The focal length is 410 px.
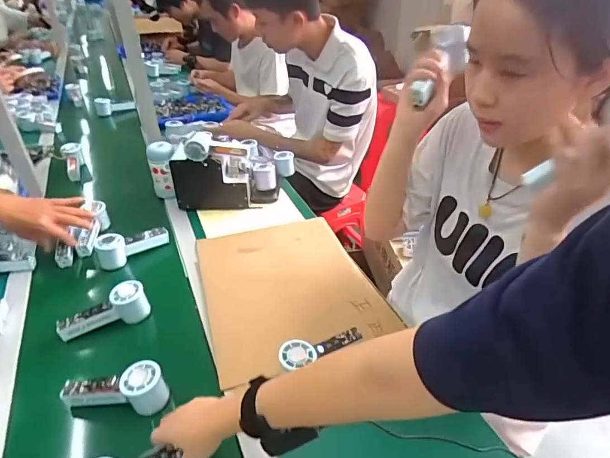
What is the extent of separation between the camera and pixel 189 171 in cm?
96.4

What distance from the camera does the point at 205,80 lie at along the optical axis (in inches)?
66.93

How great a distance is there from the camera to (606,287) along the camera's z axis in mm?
203

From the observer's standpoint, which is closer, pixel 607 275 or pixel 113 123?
pixel 607 275

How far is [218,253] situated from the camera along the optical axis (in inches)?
33.92

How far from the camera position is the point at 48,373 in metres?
0.88

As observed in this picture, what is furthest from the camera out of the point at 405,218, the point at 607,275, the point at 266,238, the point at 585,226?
the point at 266,238

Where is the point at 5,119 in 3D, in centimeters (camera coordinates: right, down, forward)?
(-70.8, -25.8, 97.7)

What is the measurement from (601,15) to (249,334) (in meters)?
0.63

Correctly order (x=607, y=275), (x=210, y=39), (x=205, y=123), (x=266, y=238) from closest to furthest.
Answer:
(x=607, y=275), (x=266, y=238), (x=205, y=123), (x=210, y=39)

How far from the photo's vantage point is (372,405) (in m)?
0.36

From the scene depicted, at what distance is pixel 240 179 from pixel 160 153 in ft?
0.68

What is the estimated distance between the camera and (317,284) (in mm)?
826

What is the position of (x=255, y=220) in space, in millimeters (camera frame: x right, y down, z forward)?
(-130, -22, 1074)

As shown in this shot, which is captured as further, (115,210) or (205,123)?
(205,123)

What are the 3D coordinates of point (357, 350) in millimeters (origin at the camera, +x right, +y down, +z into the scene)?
(49, 112, 381)

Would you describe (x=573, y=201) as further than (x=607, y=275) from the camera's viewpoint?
Yes

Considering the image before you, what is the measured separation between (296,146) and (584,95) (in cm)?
93.0

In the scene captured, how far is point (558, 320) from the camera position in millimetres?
223

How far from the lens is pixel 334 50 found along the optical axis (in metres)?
1.25

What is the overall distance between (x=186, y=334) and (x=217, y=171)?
38.4 centimetres

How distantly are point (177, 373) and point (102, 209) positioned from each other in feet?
1.37

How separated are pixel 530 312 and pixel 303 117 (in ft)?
4.28
